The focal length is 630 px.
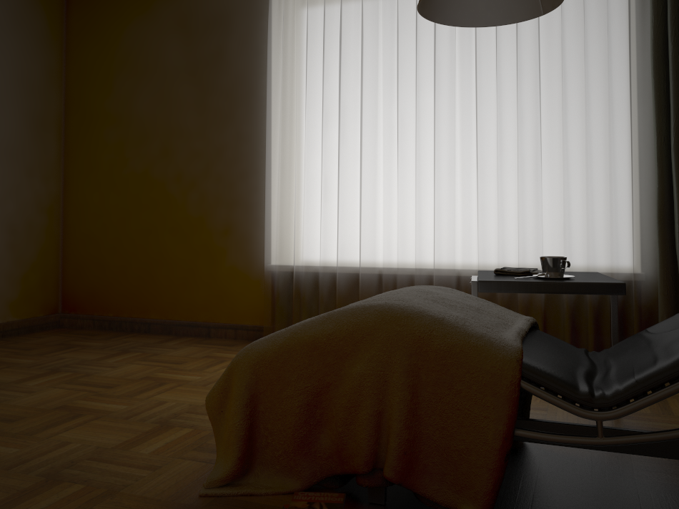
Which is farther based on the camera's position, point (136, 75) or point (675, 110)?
point (136, 75)

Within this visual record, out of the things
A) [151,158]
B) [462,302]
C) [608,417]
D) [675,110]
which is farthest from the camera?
[151,158]

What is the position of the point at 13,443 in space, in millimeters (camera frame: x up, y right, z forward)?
(-621, -1075, 2141)

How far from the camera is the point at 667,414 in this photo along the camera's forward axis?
8.04 ft

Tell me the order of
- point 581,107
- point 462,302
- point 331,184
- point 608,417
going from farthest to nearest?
point 331,184 → point 581,107 → point 462,302 → point 608,417

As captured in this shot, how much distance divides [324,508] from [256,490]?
325mm

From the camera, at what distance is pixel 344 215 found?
3647mm

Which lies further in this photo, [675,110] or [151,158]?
[151,158]

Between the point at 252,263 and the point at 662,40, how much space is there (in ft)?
8.42

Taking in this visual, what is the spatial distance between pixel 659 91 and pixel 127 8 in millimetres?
3403

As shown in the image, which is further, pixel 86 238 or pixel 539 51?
pixel 86 238

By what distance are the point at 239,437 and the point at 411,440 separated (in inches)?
18.8

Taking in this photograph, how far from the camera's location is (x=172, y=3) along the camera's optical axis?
13.5 ft

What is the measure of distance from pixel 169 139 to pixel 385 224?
5.40 ft

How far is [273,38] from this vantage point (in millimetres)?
3777

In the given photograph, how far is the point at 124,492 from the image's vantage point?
5.76 feet

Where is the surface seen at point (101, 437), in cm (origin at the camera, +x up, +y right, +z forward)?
(-62, -81, 220)

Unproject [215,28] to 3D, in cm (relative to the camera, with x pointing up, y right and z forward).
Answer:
(147, -81, 402)

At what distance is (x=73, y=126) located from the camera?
447 centimetres

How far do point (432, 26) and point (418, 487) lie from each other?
2.62 metres

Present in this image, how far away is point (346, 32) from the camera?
3.61 metres

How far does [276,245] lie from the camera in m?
3.79

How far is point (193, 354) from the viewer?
358 cm
